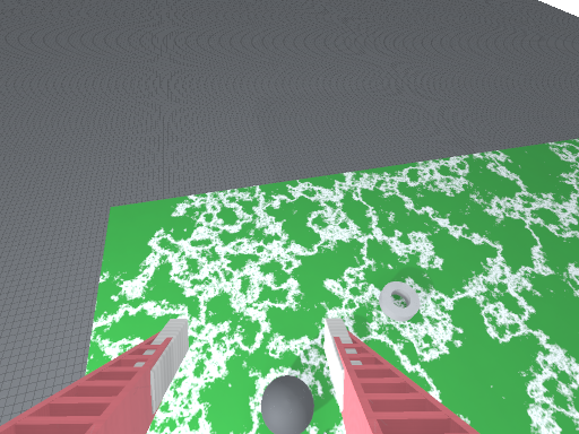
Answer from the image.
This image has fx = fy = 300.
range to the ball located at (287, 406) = 35 cm
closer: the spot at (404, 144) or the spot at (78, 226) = the spot at (78, 226)
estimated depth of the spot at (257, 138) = 184 cm
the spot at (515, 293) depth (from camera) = 53 cm
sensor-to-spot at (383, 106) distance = 214 cm
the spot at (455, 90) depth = 234 cm
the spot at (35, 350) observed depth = 102 cm
